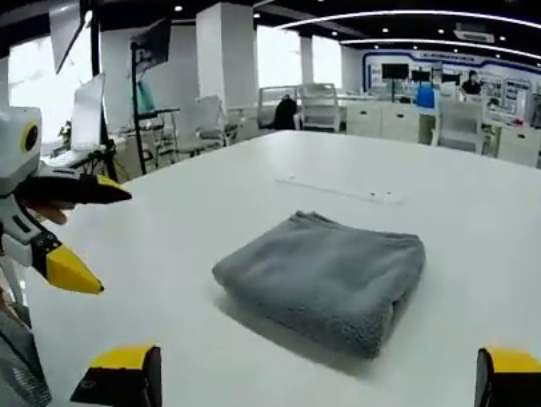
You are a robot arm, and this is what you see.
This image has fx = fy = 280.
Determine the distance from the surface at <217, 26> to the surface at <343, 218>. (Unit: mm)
4717
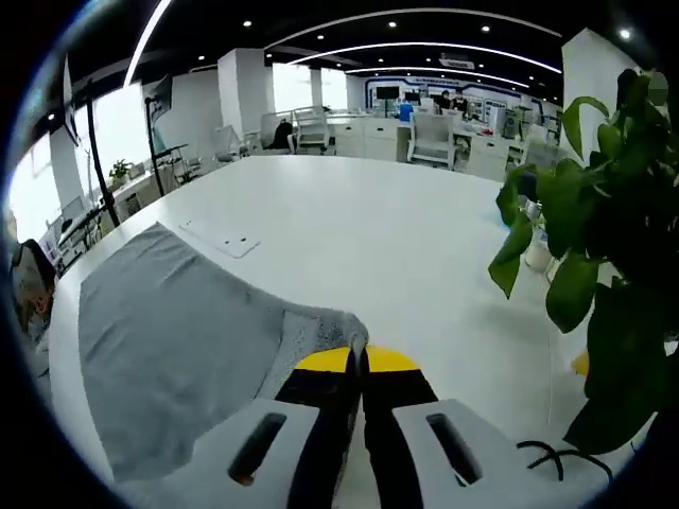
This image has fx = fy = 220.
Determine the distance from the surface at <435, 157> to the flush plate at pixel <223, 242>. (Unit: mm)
2207
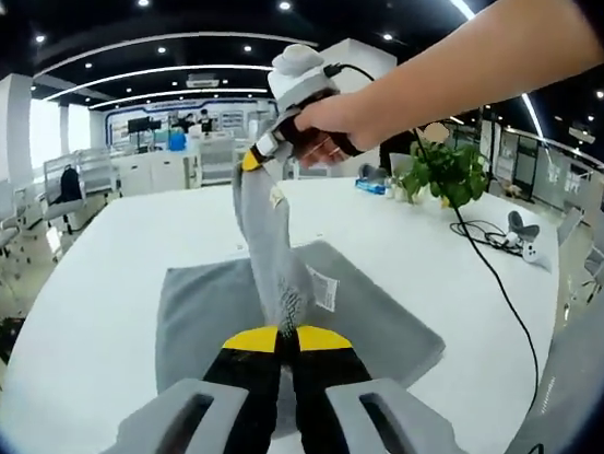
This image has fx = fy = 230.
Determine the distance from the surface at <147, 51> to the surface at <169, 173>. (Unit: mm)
3271
